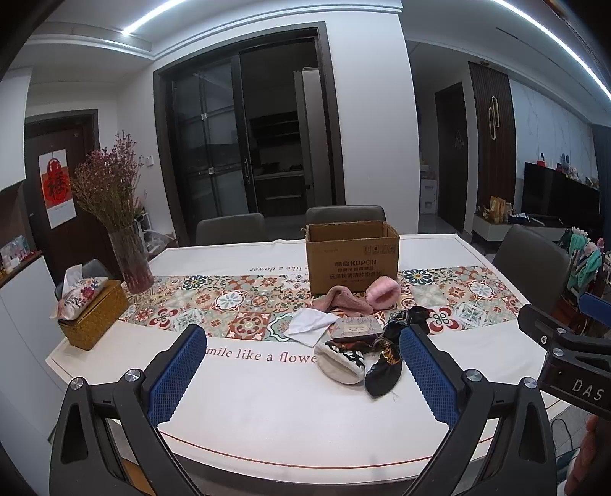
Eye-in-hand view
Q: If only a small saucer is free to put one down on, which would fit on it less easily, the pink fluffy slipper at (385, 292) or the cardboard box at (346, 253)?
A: the cardboard box
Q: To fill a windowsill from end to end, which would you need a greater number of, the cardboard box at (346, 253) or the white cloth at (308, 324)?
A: the white cloth
